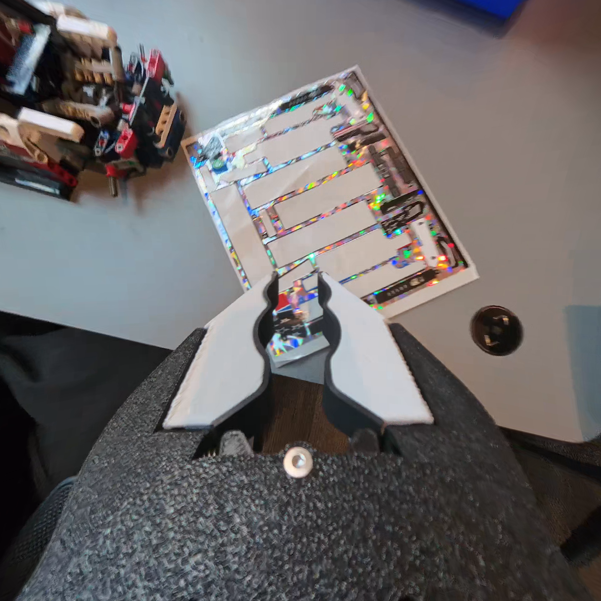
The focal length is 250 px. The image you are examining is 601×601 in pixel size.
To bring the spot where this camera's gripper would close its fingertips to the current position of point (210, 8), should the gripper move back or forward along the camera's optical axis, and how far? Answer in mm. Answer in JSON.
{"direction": "forward", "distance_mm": 77}

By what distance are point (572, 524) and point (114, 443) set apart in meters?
1.22

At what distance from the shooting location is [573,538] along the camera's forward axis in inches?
24.32

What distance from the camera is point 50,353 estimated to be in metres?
0.28

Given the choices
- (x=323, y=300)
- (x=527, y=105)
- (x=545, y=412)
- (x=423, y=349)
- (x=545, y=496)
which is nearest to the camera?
(x=423, y=349)

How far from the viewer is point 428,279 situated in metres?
0.18

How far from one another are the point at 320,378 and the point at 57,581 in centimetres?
14.7

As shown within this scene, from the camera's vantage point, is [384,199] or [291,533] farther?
[384,199]

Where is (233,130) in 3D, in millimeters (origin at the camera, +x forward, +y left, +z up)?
(210, 56, 142)

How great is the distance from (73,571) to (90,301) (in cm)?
20.4

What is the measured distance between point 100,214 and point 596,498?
131.6 centimetres

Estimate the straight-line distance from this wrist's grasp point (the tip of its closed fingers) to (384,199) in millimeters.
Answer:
101

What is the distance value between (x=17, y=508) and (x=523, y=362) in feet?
1.53

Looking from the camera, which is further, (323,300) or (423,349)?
(323,300)

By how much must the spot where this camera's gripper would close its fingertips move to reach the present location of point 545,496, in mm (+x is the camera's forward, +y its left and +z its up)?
(585, -717, -587)

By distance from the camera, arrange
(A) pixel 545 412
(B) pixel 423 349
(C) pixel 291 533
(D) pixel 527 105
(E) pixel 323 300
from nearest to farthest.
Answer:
1. (C) pixel 291 533
2. (B) pixel 423 349
3. (E) pixel 323 300
4. (A) pixel 545 412
5. (D) pixel 527 105

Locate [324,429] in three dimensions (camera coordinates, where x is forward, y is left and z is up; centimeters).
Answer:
(79.6, -7.6, -40.7)

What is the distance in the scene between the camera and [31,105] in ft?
0.56

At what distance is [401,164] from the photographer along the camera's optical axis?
0.653ft

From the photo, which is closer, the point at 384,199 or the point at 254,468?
the point at 254,468

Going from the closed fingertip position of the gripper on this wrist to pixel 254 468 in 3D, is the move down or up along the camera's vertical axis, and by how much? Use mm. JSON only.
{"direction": "down", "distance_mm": 48}

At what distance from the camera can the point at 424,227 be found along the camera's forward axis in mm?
191

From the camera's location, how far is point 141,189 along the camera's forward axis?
20.6 centimetres

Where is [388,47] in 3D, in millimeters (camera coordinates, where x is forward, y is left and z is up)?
(215, -75, 216)

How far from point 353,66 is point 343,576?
11.85 inches

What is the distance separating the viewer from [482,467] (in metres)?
0.06

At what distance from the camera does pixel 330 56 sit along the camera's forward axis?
21.7 cm
